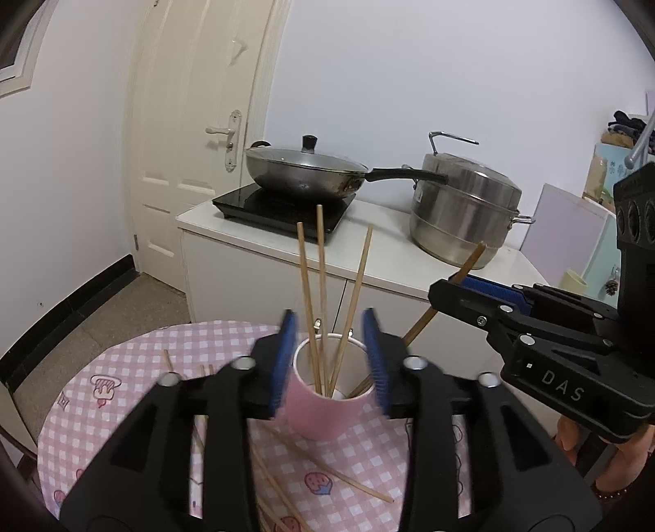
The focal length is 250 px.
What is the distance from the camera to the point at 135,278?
1.316 metres

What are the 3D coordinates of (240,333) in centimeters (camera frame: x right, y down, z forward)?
(-13.5, 12.3, 35.2)

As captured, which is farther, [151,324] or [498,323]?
[151,324]

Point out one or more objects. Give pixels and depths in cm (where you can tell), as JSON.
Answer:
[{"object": "black induction hob", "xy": [262, 205], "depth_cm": 53.7}, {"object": "cream door", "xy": [196, 123], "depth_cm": 88.8}, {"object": "white counter", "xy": [372, 263]}, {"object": "lidded wok", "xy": [303, 170], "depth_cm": 49.6}, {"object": "steel steamer pot", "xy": [462, 217], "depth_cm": 49.5}, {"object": "pink checked tablecloth", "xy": [123, 409]}]

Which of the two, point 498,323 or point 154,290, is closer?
point 498,323

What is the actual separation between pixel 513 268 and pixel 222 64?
129.7 cm

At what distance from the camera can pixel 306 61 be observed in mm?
707

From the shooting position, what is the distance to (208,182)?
0.997 meters

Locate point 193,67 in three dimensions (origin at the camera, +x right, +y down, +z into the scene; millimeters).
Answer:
(-601, -819, 771)

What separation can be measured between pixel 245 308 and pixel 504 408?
55.7 cm

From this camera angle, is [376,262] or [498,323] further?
[376,262]

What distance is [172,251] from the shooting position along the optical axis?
122.9 cm

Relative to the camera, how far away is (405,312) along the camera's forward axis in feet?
1.500

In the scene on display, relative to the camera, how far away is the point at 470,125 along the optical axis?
685mm

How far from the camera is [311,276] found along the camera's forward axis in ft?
1.542

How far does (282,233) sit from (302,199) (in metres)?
0.098

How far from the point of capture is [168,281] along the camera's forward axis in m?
1.342

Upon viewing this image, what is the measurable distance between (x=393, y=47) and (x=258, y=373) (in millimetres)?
947
